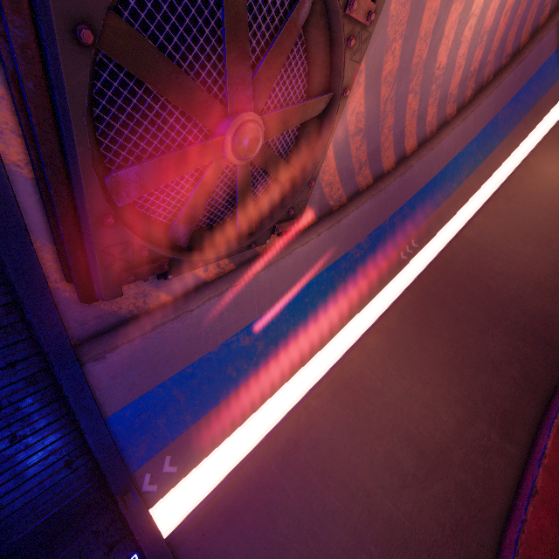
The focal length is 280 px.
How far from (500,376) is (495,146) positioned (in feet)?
43.6

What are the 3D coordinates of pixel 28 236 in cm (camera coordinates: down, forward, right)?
(-58, 376, -337)

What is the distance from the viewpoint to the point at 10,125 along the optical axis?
354 cm

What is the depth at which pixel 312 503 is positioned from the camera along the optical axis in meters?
7.59

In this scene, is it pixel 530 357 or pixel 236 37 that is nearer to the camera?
pixel 236 37

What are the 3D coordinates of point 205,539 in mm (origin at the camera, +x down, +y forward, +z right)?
(6123, 6586, -1739)

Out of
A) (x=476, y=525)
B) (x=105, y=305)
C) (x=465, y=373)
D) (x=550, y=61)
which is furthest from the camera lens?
(x=550, y=61)

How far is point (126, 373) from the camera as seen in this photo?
6.40 metres

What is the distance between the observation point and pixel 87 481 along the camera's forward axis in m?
5.93

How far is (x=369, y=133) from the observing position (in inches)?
398

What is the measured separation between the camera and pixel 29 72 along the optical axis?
2.78 metres

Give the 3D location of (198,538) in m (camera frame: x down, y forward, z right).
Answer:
(6.08, 6.56, -1.90)

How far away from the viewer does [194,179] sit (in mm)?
5324

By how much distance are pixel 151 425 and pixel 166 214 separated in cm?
533

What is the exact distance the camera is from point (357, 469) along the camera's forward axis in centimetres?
833

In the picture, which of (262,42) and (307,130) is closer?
(262,42)

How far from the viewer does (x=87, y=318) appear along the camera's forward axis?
231 inches

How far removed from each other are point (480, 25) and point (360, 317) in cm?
1275

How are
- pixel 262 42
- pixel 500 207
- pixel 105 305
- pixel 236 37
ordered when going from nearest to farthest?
pixel 236 37, pixel 262 42, pixel 105 305, pixel 500 207

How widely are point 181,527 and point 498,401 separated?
11.1m

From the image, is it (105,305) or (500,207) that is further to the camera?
(500,207)

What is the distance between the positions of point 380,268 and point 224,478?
32.7 ft

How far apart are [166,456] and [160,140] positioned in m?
7.24
